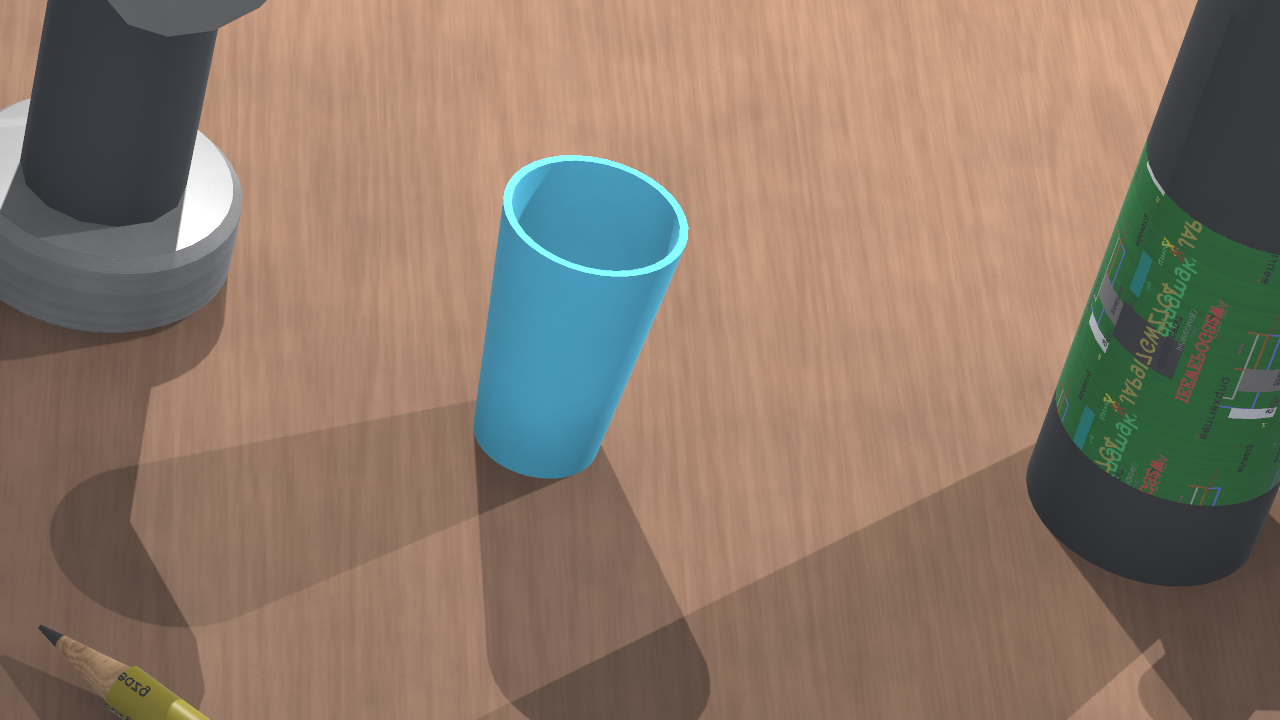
- d(the surface at (994, 136), the surface at (226, 236)): 1 ft
- camera depth of the cup at pixel (570, 307): 5 ft
- camera-to-surface at (1259, 437) distance: 5 ft
- distance from camera to the surface at (994, 136): 6 ft
- the surface at (1219, 16) distance from viewpoint: 5 ft
